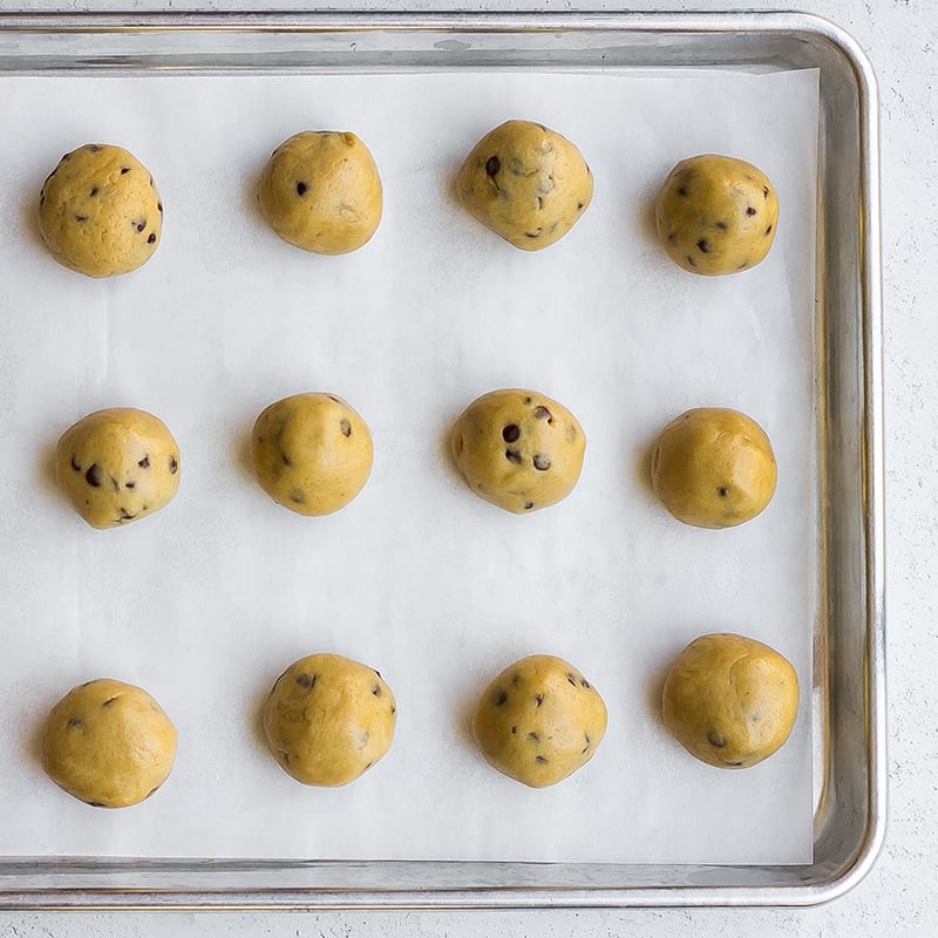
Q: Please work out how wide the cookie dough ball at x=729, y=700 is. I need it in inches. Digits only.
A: 1.8
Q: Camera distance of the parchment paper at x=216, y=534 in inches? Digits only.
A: 26.1
